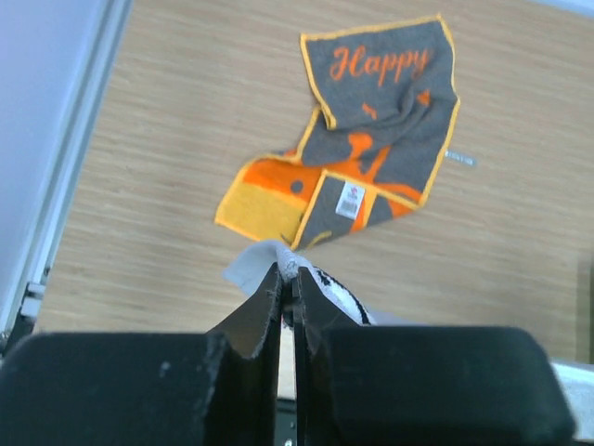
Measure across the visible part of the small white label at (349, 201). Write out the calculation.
True size ~ 4.9 cm
Opposite edges: (345, 217), (355, 185)
Size in pixels = sqrt((355 - 345)**2 + (217 - 185)**2) = 34 px
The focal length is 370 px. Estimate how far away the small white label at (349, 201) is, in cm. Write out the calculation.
Distance from the camera = focal length * true size / size in pixels = 370 * 4.9 / 34 = 53.3 cm
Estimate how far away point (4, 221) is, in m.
0.447
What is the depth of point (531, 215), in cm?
55.7
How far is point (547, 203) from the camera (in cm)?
56.4
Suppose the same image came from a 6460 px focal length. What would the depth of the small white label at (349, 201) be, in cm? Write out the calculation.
Distance from the camera = focal length * true size / size in pixels = 6460 * 4.9 / 34 = 931.0 cm
